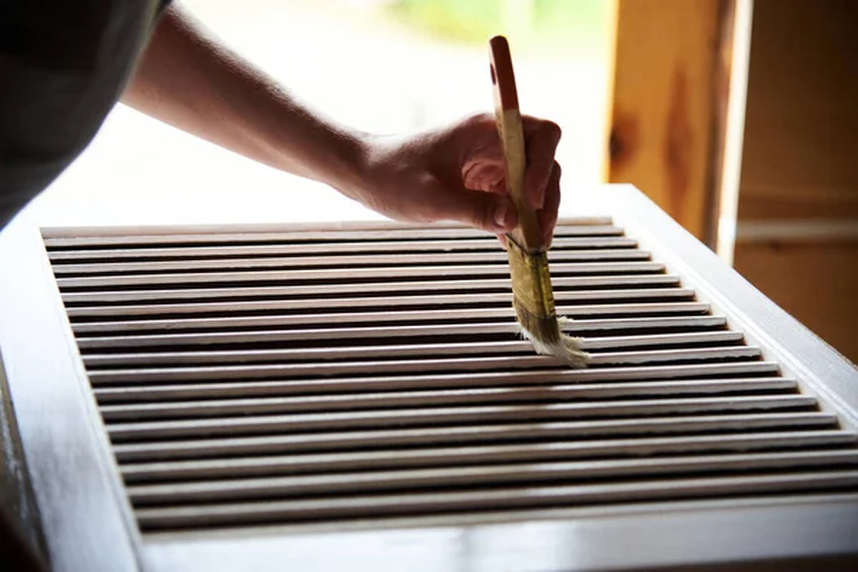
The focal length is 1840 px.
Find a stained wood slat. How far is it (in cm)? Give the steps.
Pixel: (482, 454)
Edges: (122, 471), (854, 436)
Size in the image = sqrt((854 - 122)^2 + (471 - 436)^2) = 733 px
Real size: about 40.3 cm
Distance = focal length * real size / size in the image = 1840 * 40.3 / 733 = 101.2 cm
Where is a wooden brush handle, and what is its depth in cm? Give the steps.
Pixel: (512, 145)
Edges: (495, 36), (529, 250)
Size in the image = sqrt((529 - 495)^2 + (250 - 36)^2) = 217 px
Real size: about 13.0 cm
Distance = focal length * real size / size in the image = 1840 * 13.0 / 217 = 110.2 cm
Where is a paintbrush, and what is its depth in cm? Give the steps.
Pixel: (526, 228)
Edges: (492, 39), (549, 353)
Size in the image = sqrt((549 - 492)^2 + (353 - 39)^2) = 319 px
Real size: about 19.6 cm
Distance = focal length * real size / size in the image = 1840 * 19.6 / 319 = 113.1 cm
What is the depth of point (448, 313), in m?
1.19
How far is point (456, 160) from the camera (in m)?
1.23
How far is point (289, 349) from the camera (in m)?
1.13
